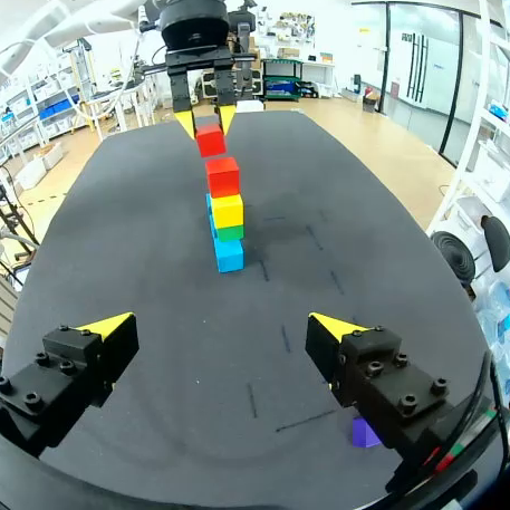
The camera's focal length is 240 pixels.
Q1. I'm curious how wide the red cube @ [221, 170] is. (in mm) Number only.
A1. 30

Q2. What would you say the width of the yellow cube @ [227, 208] is (mm)? Number only.
A2. 29

Q3. i need the depth for the yellow cube @ [227, 208]
(in mm) Number only.
A3. 234

Q4. If I'm looking through this camera, how far away is the red cube @ [221, 170] (mm)? Number only.
A4. 221

